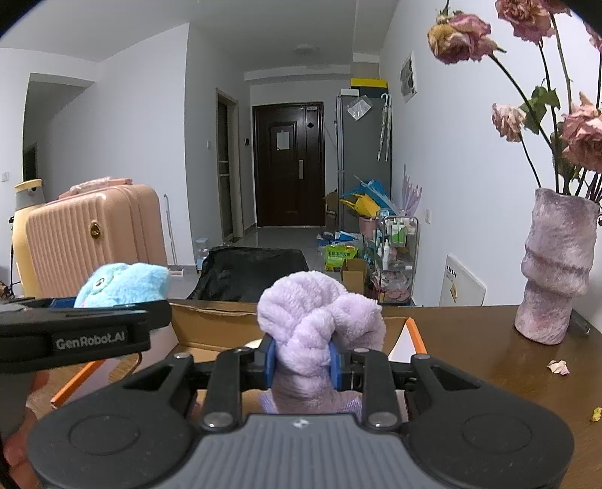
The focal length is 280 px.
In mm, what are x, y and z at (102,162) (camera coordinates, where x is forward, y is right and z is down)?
(2386, -2239, -1231)

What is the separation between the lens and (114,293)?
166 millimetres

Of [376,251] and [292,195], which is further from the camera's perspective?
[292,195]

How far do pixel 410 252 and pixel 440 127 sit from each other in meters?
0.909

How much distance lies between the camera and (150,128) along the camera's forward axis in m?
2.252

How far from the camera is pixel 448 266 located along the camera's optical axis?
124.8 centimetres

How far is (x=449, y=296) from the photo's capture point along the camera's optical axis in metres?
1.216

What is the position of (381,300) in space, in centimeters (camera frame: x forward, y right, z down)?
(201.4, 59.0, 21.2)

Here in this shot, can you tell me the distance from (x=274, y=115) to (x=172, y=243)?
2859 millimetres

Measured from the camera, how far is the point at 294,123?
13.634 ft

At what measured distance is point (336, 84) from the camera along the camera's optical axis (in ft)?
12.446

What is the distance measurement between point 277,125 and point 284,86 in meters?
0.705

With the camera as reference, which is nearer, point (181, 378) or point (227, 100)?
point (181, 378)

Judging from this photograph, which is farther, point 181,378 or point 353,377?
point 353,377

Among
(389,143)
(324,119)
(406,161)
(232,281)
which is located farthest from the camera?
(324,119)

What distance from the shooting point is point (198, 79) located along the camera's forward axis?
2321 millimetres

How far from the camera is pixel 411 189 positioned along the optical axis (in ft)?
6.375

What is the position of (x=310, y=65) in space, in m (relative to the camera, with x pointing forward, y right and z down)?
(3.489, 0.129, -3.198)

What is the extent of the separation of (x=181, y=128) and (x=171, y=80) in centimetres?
56.5

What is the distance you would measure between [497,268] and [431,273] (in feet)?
2.405

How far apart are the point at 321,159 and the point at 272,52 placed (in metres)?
1.944

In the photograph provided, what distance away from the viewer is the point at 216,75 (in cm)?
270.4

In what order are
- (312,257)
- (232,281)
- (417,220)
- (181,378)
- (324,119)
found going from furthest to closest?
(324,119)
(312,257)
(417,220)
(232,281)
(181,378)
